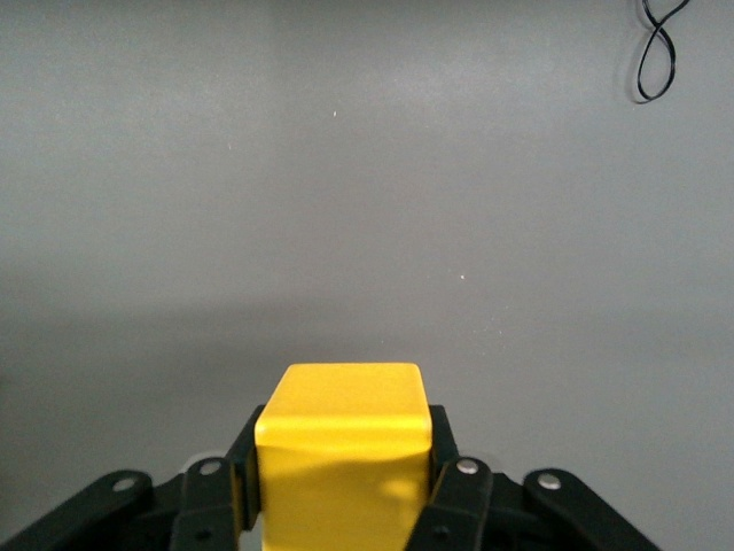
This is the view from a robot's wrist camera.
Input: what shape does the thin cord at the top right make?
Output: a narrow crossed loop
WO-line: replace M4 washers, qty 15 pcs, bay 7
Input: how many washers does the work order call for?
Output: 15 pcs
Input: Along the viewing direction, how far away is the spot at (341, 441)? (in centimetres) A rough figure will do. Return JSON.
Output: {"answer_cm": 12}
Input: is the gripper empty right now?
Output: Yes, looks empty
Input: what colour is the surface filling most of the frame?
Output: It's a plain grey.
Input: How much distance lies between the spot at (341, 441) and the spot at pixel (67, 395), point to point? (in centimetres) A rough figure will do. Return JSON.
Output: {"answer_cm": 59}
